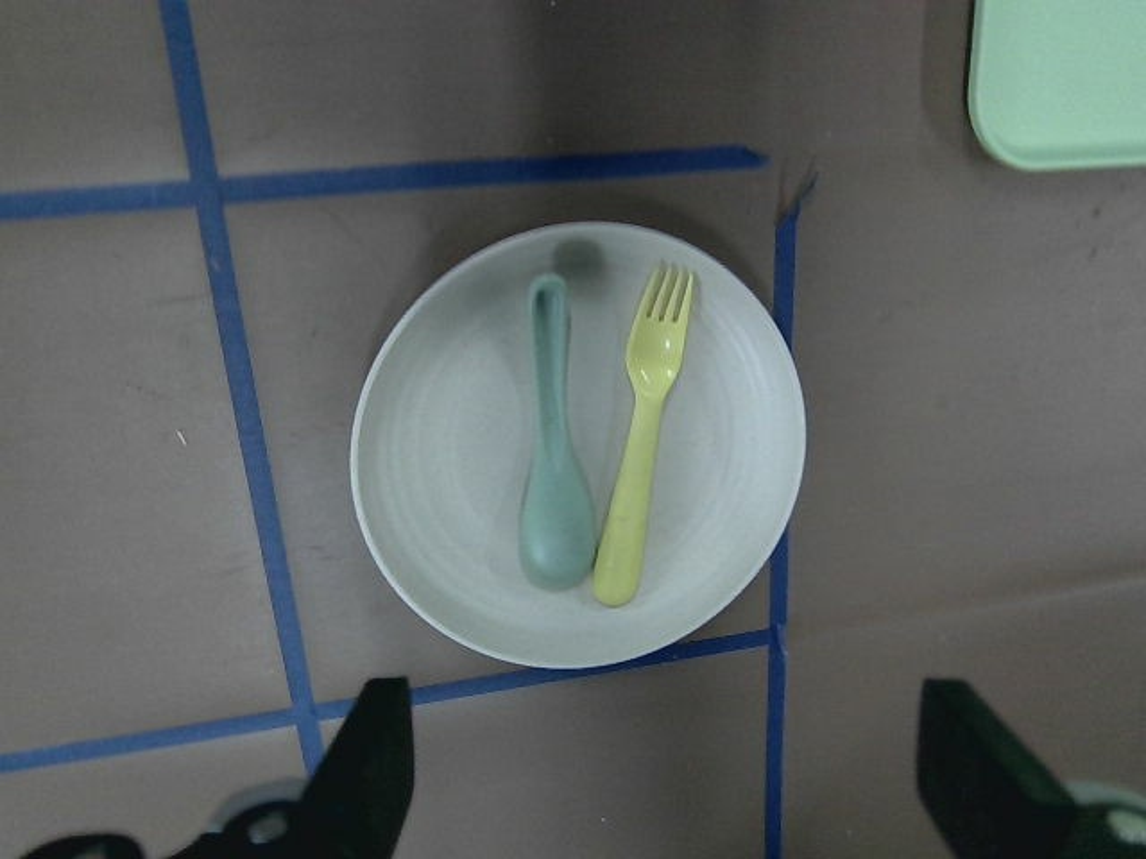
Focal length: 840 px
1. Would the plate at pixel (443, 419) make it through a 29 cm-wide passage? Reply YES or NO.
YES
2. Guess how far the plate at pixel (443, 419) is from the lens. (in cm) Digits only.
36.6
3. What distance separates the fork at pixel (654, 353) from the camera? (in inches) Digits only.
14.3
